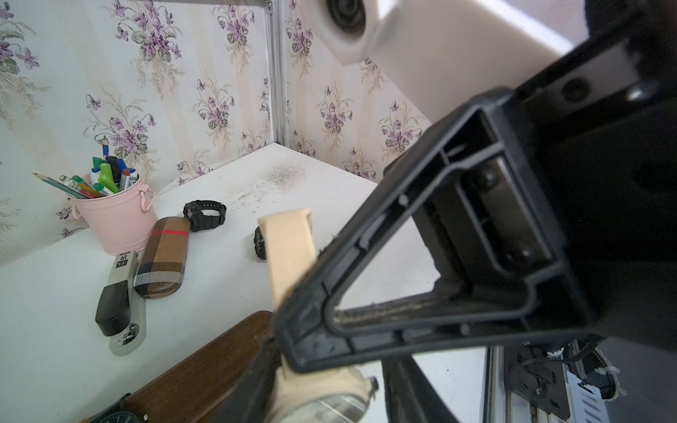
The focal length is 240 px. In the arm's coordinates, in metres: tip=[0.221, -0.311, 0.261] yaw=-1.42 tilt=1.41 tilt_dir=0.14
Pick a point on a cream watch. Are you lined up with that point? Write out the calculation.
Cream watch: at (289, 256)
Where the gripper would land, going straight down: (334, 342)
Gap right in the picture: about -0.017 m
Gap up in the picture: about 0.002 m
Picture right, in the arm's axes = (cos(yaw), sin(yaw)) = (cos(-1.42), sin(-1.42)) = (0.150, -0.989)
Picture up, in the arm's axes = (-sin(yaw), cos(yaw)) = (0.989, 0.150)
Move = gap right * picture right + gap up * picture up = -0.017 * (0.150, -0.989) + 0.002 * (0.989, 0.150) = (-0.001, 0.017) m
New position = tip + move = (0.221, -0.311) + (-0.001, 0.017) = (0.220, -0.294) m
Distance to move = sqrt((-0.001)^2 + 0.017^2) = 0.017 m
Lined up (within 0.02 m)? 0.017 < 0.02, so yes
